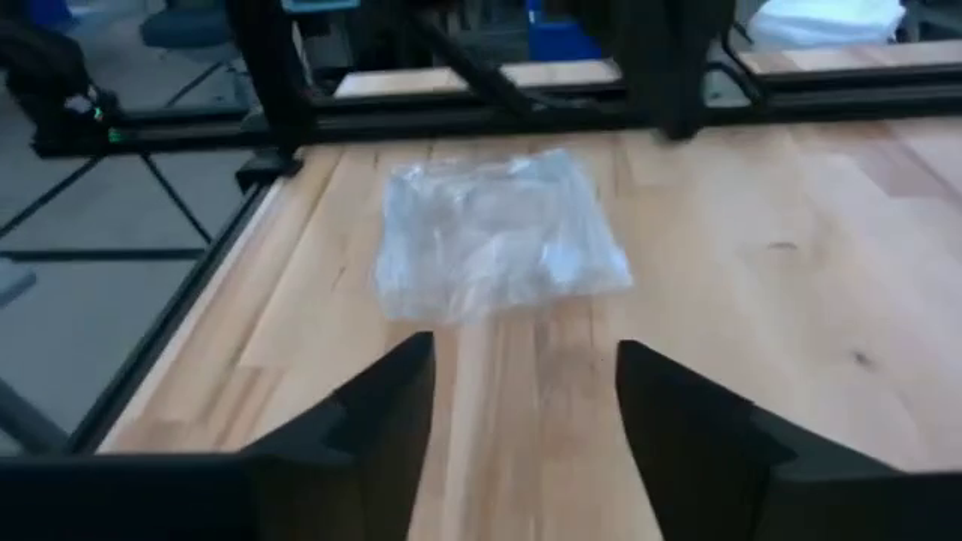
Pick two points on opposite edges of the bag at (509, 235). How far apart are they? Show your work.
True size ≈ 16.1 cm
Edge pixels: (378, 250), (608, 225)
Size in pixels = sqrt((608 - 378)^2 + (250 - 225)^2) = 231 px
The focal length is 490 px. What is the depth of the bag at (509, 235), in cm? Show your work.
Depth = focal length * true size / size in pixels = 490 * 16.1 / 231 = 34.2 cm
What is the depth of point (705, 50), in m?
0.13
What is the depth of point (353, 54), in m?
2.16
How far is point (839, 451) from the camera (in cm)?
6.2
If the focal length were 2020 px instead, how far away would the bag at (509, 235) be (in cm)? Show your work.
Depth = focal length * true size / size in pixels = 2020 * 16.1 / 231 = 140.8 cm
